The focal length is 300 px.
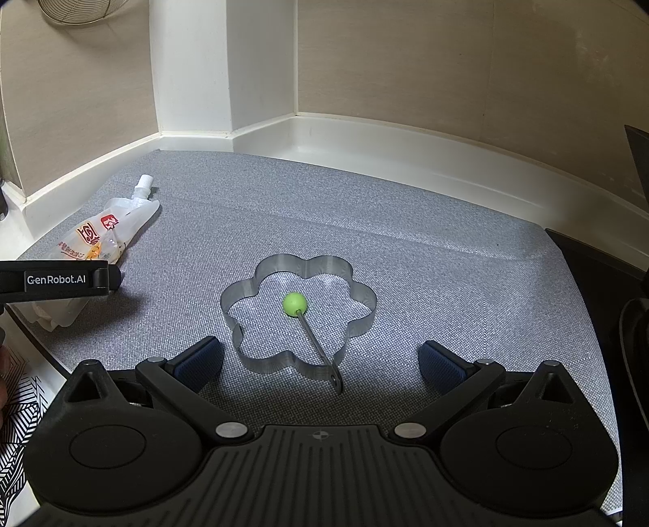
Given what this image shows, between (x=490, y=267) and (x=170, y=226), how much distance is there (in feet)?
0.90

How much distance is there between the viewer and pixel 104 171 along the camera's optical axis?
12.17 inches

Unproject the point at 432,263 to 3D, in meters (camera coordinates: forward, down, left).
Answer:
(0.214, -0.005, -0.080)

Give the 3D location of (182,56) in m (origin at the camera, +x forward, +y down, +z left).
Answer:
(0.289, -0.277, 0.181)

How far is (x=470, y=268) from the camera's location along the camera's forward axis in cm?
21.0

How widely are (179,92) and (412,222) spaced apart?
1.125 ft

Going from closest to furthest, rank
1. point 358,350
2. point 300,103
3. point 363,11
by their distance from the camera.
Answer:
point 358,350
point 363,11
point 300,103

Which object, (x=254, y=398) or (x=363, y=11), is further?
(x=363, y=11)

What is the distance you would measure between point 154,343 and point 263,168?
224mm

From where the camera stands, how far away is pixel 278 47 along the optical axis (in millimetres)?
339

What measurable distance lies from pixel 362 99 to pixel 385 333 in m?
0.35

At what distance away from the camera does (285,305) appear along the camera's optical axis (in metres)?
0.18

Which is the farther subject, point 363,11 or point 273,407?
point 363,11

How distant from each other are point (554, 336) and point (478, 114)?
31.2 centimetres

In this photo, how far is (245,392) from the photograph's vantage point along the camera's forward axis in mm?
135

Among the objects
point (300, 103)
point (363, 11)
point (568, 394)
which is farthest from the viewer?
point (300, 103)

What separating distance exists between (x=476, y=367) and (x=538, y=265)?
0.538 ft

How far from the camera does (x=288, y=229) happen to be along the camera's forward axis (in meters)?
0.25

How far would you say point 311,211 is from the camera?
0.27m

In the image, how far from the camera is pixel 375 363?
149 mm

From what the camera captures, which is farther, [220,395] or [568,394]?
[220,395]

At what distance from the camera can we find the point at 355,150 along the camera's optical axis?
423mm

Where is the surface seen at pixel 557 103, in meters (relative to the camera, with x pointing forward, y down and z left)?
(0.258, -0.215, -0.301)
